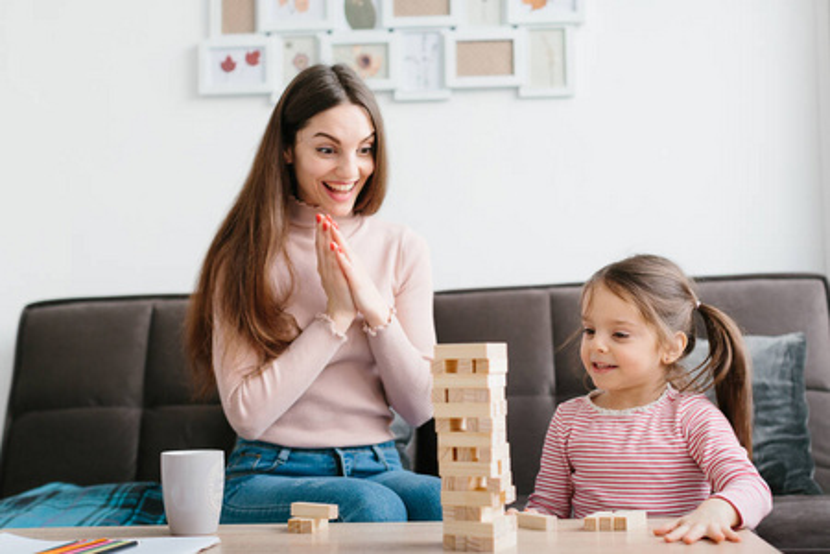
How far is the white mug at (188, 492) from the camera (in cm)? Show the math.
Endpoints: (192, 450), (192, 535)
True size ≈ 10.6 cm
Size in pixels = 535 - 450 = 85 px
Focal length ≈ 930 px
Depth = focal length * true size / size in pixels = 930 * 10.6 / 85 = 116.0 cm
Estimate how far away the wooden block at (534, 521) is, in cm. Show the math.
Endpoints: (516, 520), (557, 524)
True size ≈ 5.0 cm
Size in pixels = sqrt((557 - 516)^2 + (524 - 520)^2) = 41 px
Depth = focal length * true size / size in pixels = 930 * 5.0 / 41 = 113.4 cm
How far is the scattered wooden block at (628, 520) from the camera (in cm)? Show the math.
Endpoints: (614, 521), (647, 520)
True size ≈ 4.0 cm
Size in pixels = sqrt((647 - 614)^2 + (521 - 520)^2) = 33 px
Depth = focal length * true size / size in pixels = 930 * 4.0 / 33 = 112.7 cm
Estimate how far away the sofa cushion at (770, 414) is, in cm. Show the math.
Endpoints: (778, 335), (778, 495)
True size ≈ 34.5 cm
Size in pixels = 495 - 335 = 160 px
Depth = focal length * true size / size in pixels = 930 * 34.5 / 160 = 200.5 cm
